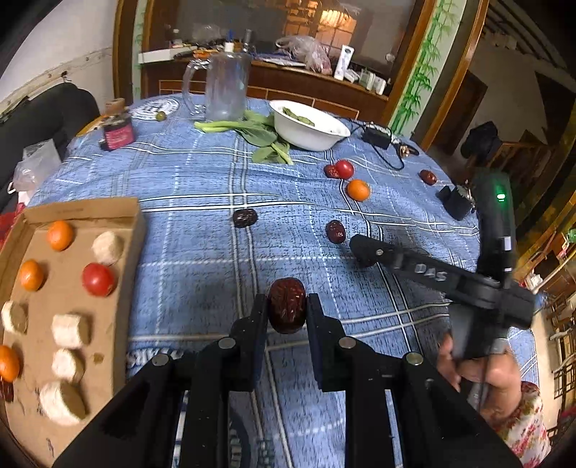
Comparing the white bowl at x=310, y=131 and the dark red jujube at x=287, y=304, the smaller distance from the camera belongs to the dark red jujube.
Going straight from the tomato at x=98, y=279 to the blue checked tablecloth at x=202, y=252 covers 10.1 centimeters.
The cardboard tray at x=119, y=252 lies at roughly 16.5 centimeters from the camera.
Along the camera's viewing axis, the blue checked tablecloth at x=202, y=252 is 19.6 centimeters out.
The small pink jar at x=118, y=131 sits 24.8 centimeters from the camera.
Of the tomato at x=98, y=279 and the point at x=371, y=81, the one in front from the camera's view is the tomato at x=98, y=279.
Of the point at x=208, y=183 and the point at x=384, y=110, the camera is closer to the point at x=208, y=183.
